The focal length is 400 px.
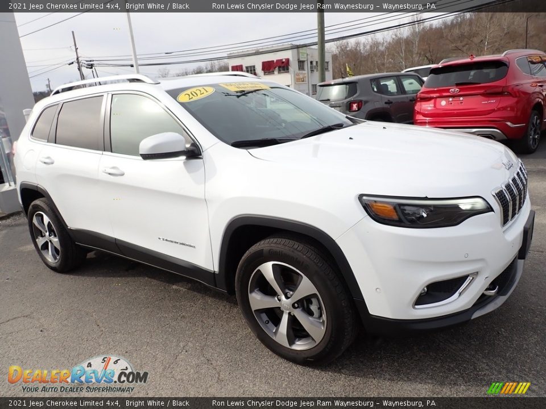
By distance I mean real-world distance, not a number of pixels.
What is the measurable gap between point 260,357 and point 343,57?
2874 inches

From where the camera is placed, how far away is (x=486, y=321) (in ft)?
8.61

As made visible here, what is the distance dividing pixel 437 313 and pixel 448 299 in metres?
0.09

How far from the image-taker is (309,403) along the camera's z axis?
2117 millimetres

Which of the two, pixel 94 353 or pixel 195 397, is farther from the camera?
pixel 94 353

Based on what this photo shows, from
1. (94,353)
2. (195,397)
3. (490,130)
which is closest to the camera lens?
(195,397)

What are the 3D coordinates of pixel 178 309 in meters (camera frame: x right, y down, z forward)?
(-0.74, 0.82, 3.15)

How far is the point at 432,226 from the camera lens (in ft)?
6.18

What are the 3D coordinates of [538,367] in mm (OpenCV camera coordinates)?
(1443, 888, 2189)

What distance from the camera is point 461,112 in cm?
673

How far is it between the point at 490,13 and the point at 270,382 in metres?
65.2

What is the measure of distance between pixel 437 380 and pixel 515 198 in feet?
3.58

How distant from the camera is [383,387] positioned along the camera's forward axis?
2180 millimetres

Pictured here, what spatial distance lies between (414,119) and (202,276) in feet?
19.9

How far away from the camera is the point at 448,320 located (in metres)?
1.96

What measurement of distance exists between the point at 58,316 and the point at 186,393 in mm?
1574

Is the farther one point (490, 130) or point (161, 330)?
point (490, 130)

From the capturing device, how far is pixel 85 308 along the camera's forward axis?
332cm

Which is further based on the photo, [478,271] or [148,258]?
[148,258]

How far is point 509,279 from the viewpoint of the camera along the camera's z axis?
88.0 inches

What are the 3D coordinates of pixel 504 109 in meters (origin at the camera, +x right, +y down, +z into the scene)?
(3.69, -1.51, 6.42)

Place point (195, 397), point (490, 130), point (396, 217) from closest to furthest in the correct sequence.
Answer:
point (396, 217) < point (195, 397) < point (490, 130)

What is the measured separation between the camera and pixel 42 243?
414cm
